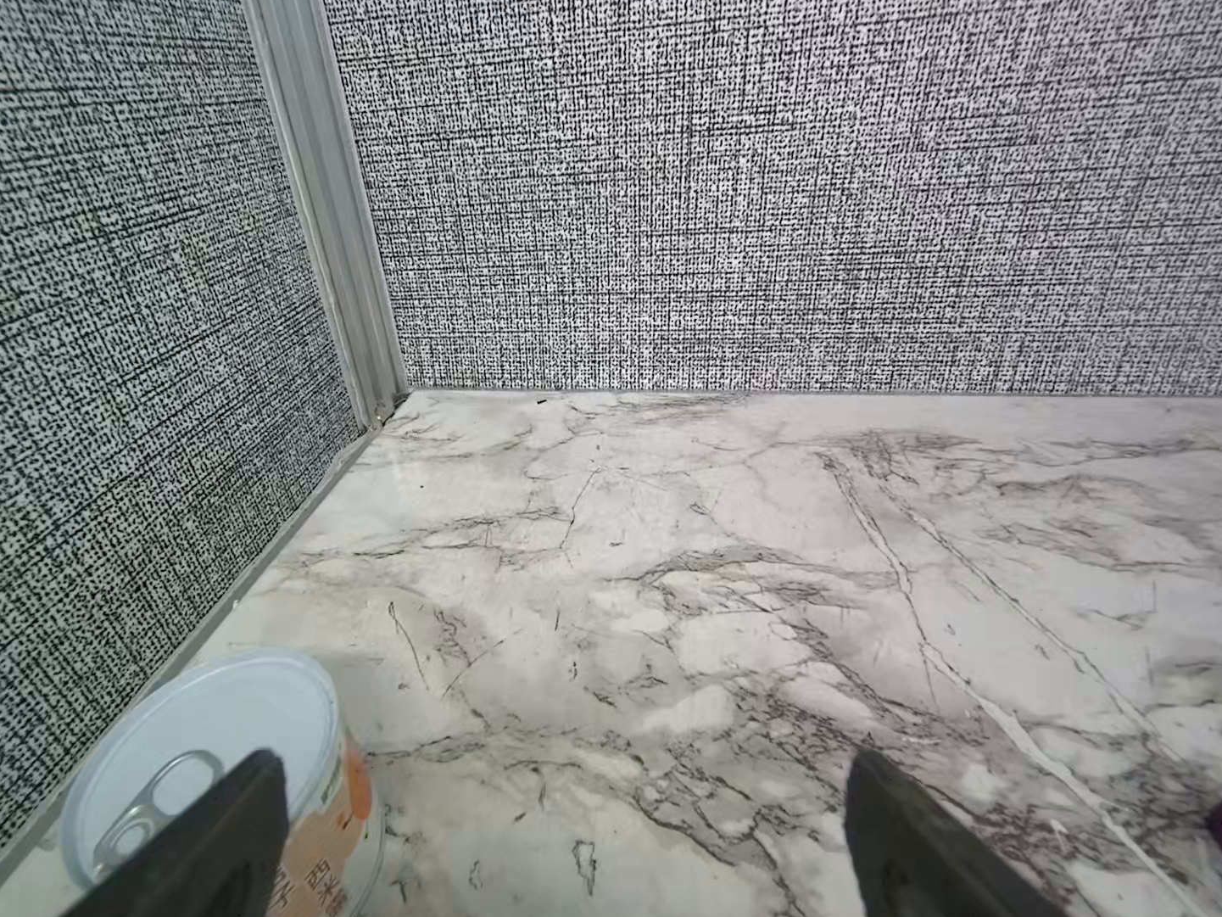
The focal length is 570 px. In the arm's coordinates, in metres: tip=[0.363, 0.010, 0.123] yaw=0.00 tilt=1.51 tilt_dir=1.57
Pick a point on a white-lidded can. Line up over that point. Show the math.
White-lidded can: pixel (214, 730)
Going straight down, the gripper lands: below the image
Gap right in the image ≈ -0.109 m
Gap up in the image ≈ 0.055 m
Image right, in the arm's axes = (cos(yaw), sin(yaw)) = (cos(0.00), sin(0.00)) = (1.000, 0.000)
Image up, in the arm's axes = (-sin(yaw), cos(yaw)) = (0.000, 1.000)
Move = gap right × image right + gap up × image up = -0.109 × (1.000, 0.000) + 0.055 × (0.000, 1.000) = (-0.109, 0.055) m
Target = tip + move = (0.363, 0.010) + (-0.109, 0.055) = (0.254, 0.065) m
Distance to move = √((-0.109)² + 0.055²) = 0.122 m
Lined up already (within 0.02 m)? 0.122 ≥ 0.02, so no
